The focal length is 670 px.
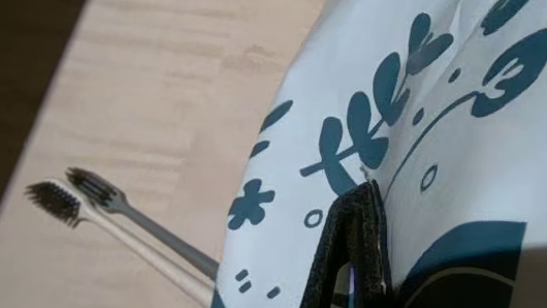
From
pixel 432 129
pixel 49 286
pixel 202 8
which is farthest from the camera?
pixel 202 8

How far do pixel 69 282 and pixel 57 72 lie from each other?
103mm

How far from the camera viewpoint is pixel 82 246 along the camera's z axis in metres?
0.300

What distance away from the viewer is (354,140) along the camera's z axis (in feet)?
0.431

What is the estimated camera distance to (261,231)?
0.125 meters

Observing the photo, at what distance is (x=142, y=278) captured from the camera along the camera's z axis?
0.947ft

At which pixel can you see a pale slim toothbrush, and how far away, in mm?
(116, 225), 296 mm

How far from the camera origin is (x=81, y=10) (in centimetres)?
34.7

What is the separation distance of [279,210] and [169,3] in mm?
232

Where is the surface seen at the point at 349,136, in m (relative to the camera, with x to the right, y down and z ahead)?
(0.015, -0.003, 0.132)

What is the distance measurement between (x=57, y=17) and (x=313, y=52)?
23.4 cm

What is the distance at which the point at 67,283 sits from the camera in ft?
0.967

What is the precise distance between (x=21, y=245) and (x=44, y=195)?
0.027 metres

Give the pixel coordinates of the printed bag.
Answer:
[468, 159]

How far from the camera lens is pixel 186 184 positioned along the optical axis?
0.988 feet

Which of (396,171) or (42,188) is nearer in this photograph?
(396,171)

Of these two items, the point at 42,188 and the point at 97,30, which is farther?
the point at 97,30

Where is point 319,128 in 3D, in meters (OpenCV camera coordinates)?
(0.010, -0.005, 0.136)

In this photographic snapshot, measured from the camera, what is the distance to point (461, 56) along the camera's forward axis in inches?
4.51
